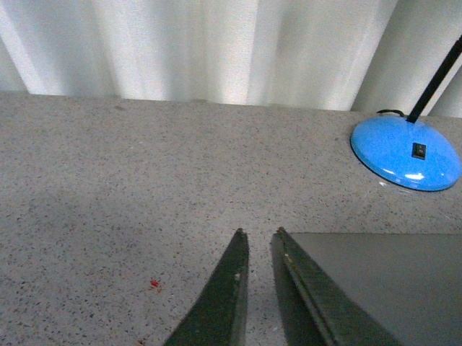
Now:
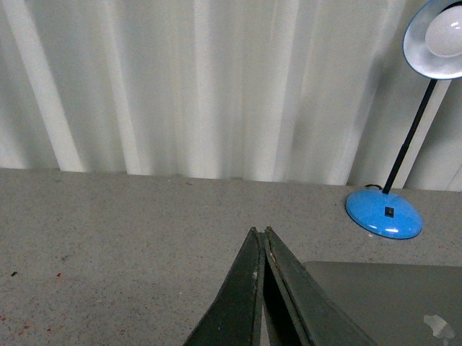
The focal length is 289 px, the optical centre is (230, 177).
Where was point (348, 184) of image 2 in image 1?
[353, 110]
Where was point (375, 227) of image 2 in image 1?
[392, 172]
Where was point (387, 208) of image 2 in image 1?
[416, 145]
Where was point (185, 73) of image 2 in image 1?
out of view
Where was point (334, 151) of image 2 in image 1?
[339, 58]
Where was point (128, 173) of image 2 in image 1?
[29, 92]
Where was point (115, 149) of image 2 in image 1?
[0, 52]
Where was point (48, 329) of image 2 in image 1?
out of view
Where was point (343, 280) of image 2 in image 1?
[348, 266]
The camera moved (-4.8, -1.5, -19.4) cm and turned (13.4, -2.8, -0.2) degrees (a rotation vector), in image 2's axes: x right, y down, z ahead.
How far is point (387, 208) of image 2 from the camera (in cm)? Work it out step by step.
Same point in image 1: (416, 145)
Lens distortion: small
Without the rotation = (416, 145) rotated by (-13.4, 2.8, 0.2) degrees = (437, 214)
Disparity in x = 437 − 387 = 50 px
Pixels from centre = 437 − 230 = 207 px
Depth = (focal length × move right − pixels from centre × move ahead) ÷ disparity = (289 × (-4.8) − 207 × (-19.4)) ÷ 50 = (-1387.2 − (-4015.8)) ÷ 50 = 2628.6 ÷ 50 = 52.6 cm
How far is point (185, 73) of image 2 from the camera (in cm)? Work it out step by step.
Same point in image 1: out of view, so can't triangulate
Depth by eye ≈ 53.4 cm
